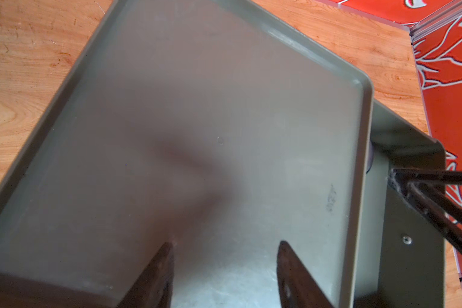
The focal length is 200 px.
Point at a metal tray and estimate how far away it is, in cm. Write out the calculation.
Location: (198, 139)
Endpoints: (31, 133), (365, 165)
Apparent size = √((365 − 31)² + (165 − 133)²) = 336 px
True size ≈ 20.9 cm
Distance from the camera = focal length × true size ÷ apparent size = 200 × 20.9 ÷ 336 = 12.4 cm
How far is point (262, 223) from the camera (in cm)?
12.8
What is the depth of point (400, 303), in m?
0.20
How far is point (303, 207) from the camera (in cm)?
13.9
